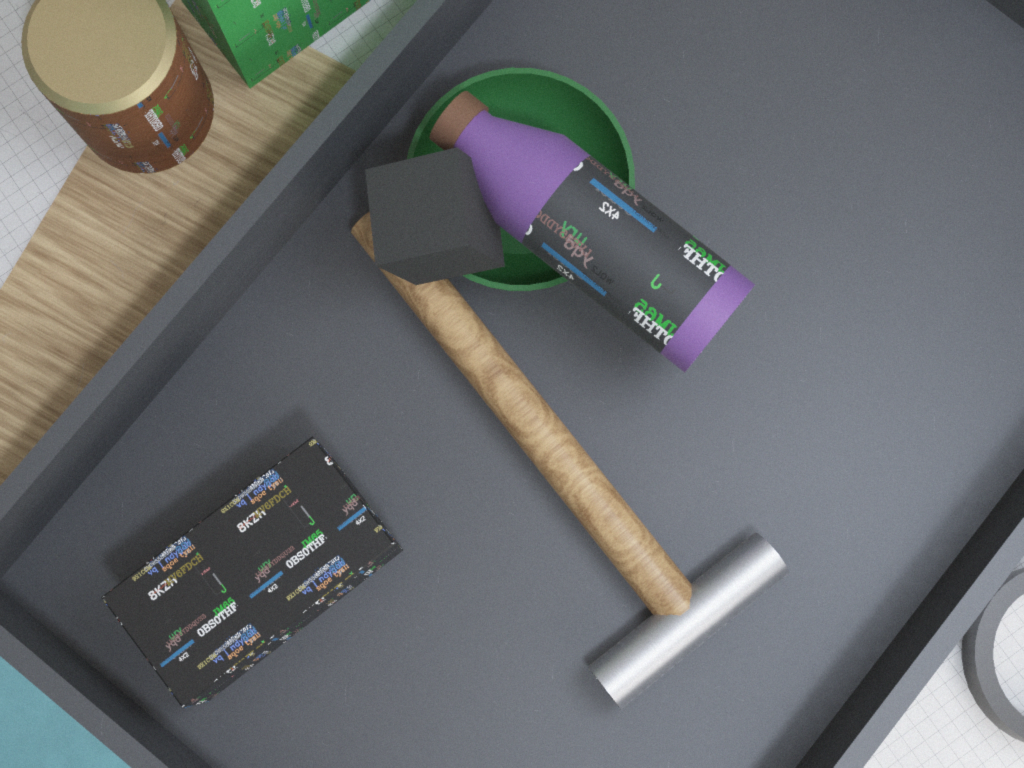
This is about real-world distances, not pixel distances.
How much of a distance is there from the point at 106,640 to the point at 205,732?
2.75 inches

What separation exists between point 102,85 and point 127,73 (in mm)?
13

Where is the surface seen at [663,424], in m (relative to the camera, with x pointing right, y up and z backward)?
(0.080, -0.021, -0.845)

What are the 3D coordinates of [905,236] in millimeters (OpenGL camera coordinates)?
(211, 79, -861)

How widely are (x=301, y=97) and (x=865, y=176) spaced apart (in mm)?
308

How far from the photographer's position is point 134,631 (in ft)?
2.495

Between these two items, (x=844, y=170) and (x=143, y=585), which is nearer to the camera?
(x=143, y=585)

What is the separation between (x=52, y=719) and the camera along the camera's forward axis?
1543 mm

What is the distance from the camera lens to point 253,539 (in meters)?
0.767

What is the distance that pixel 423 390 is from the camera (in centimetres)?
84.7

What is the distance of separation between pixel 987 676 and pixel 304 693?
34.6 centimetres

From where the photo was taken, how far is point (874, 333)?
33.58 inches

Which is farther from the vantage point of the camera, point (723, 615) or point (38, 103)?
point (38, 103)

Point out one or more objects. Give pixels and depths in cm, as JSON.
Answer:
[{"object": "box", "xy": [252, 574], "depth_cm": 76.5}, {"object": "bottle", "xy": [596, 231], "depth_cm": 75.7}]

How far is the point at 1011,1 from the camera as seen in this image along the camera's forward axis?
86.4 cm

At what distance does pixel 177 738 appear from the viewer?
0.819 metres

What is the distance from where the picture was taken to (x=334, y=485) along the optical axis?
0.771 metres
